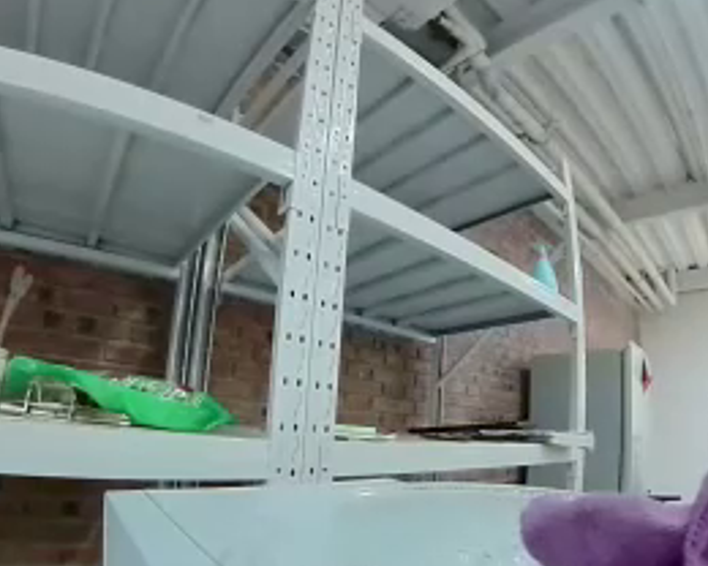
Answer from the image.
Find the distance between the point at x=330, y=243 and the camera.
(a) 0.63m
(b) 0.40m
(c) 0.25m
a
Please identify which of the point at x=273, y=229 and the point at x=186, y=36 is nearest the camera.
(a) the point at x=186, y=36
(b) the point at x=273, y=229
a
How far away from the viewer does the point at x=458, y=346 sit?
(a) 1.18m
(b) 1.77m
b
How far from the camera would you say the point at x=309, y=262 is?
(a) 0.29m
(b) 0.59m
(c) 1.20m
b
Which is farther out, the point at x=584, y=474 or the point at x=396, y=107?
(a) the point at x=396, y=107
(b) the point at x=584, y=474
b
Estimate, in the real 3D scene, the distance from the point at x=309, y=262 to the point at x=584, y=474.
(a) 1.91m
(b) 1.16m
a
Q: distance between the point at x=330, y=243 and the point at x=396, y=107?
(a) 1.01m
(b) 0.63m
b
